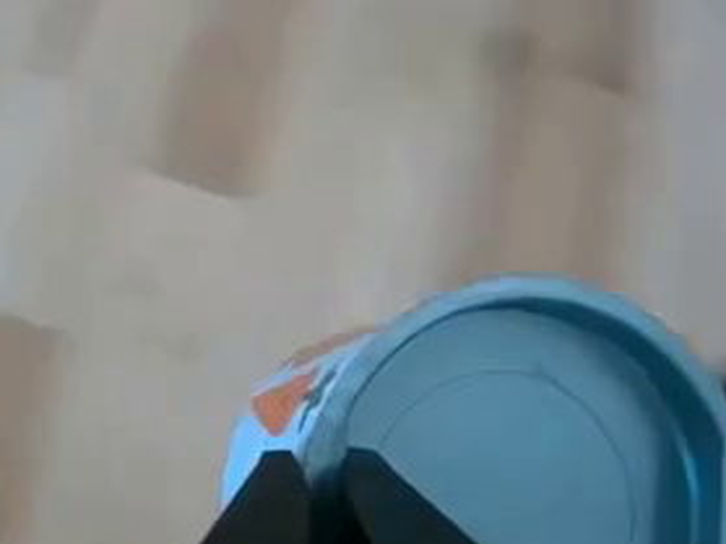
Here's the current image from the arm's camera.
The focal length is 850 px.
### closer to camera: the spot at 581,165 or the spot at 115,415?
spot at 115,415

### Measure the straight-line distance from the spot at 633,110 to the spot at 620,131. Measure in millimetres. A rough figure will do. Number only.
14

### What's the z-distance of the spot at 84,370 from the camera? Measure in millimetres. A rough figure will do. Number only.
302

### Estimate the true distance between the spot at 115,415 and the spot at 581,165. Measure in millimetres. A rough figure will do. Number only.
238

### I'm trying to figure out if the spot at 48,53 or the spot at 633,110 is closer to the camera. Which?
spot at 48,53

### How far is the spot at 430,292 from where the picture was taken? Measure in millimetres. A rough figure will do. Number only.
362

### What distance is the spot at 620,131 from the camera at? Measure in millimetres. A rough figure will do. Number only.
422

